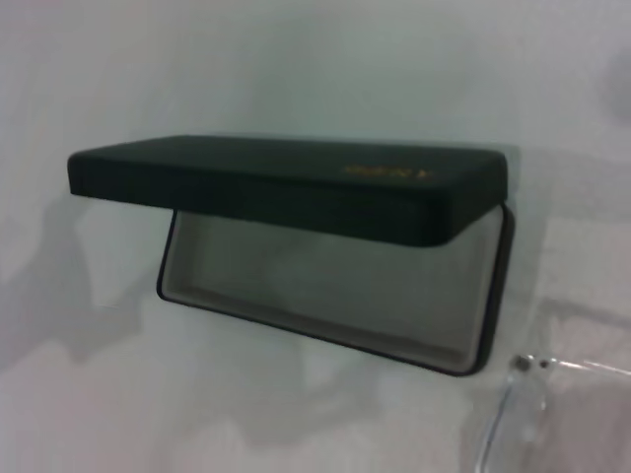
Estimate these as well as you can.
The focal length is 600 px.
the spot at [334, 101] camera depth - 26.9 centimeters
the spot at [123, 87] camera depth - 35.2 centimeters
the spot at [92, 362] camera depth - 32.8 centimeters
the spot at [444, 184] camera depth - 16.4 centimeters
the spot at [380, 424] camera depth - 23.5 centimeters
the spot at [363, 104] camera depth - 26.1 centimeters
